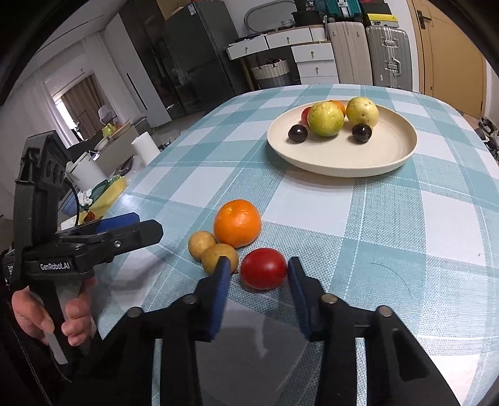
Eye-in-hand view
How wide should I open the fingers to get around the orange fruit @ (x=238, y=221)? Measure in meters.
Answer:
0.038 meters wide.
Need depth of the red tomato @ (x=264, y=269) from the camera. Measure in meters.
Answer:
It's 0.118 meters away.
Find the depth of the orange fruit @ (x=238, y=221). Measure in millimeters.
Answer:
Around 145 millimeters.
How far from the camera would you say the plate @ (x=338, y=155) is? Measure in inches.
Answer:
7.9 inches or so.
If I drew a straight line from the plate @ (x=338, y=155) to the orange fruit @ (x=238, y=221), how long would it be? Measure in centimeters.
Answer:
Around 14.3 centimeters, point to point.
